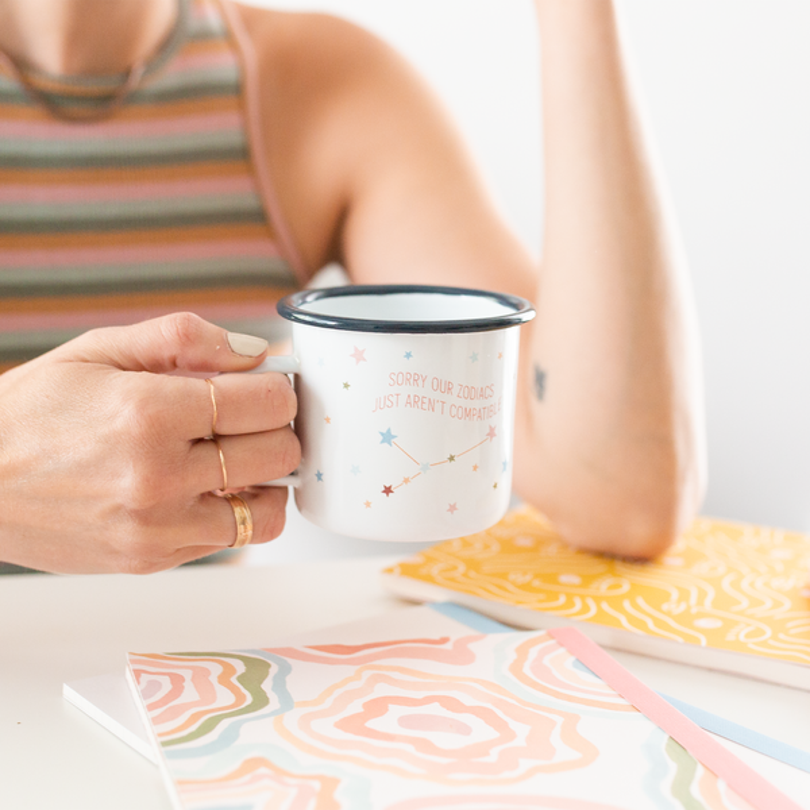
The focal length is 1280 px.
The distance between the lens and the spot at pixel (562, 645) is 466 millimeters.
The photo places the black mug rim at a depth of 409 millimeters.
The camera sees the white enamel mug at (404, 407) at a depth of 419 millimeters.
